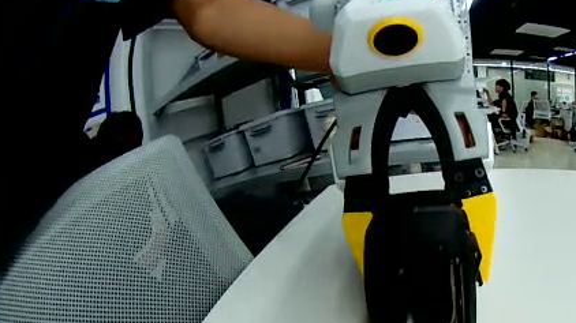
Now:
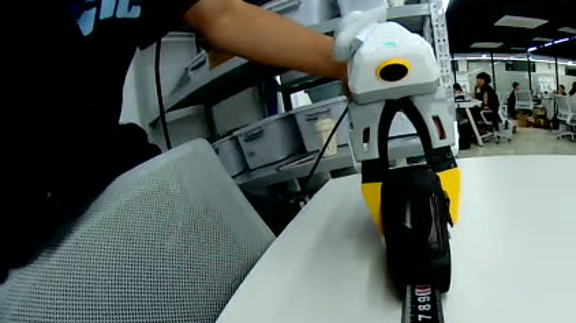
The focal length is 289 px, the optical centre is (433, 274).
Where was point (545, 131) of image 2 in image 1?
[562, 142]
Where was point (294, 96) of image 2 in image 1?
[309, 91]
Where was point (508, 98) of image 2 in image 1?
[526, 107]
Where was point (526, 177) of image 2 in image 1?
[560, 199]
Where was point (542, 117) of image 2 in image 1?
[560, 128]
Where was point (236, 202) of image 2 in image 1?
[209, 213]
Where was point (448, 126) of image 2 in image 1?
[478, 128]
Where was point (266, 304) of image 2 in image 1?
out of view
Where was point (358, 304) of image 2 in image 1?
out of view
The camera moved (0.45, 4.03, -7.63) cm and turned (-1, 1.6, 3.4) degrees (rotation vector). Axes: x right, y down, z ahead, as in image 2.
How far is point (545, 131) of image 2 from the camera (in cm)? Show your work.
Match in image 1: (562, 142)
Lens distortion: too large to triangulate
Estimated depth ≈ 488.9 cm
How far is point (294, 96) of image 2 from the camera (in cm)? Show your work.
Match in image 1: (309, 91)
Lens distortion: too large to triangulate
Estimated depth ≈ 222.6 cm
